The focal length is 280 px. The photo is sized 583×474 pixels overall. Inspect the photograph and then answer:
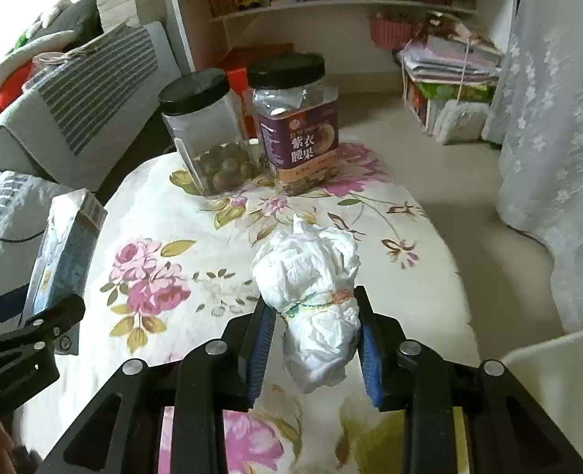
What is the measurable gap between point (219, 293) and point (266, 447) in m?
0.172

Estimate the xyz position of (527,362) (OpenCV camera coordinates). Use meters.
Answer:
(0.240, 0.135, 0.193)

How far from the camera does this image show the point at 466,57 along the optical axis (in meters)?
0.602

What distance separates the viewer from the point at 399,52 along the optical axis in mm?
787

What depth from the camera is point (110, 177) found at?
64.8cm

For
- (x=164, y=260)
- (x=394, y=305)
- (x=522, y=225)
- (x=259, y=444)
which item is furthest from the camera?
(x=522, y=225)

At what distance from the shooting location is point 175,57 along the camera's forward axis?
902 millimetres

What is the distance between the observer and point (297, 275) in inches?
4.09

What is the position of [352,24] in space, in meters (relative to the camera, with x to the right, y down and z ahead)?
(0.229, -0.858, 0.887)

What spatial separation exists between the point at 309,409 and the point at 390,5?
127.1 centimetres

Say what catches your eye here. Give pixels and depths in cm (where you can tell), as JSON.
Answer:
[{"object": "white bin", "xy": [566, 389]}, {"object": "table", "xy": [155, 210], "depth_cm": 40.4}, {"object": "carton", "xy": [63, 256]}, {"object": "crumpled white paper wad", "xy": [310, 284], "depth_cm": 10.3}]

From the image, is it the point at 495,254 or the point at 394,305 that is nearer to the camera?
the point at 394,305

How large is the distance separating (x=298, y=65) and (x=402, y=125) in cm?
78.9

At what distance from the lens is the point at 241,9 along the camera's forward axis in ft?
2.441

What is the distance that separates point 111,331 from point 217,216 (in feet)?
0.694

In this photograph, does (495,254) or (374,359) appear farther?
(495,254)

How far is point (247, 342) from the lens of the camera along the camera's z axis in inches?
3.15

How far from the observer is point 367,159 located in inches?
16.19
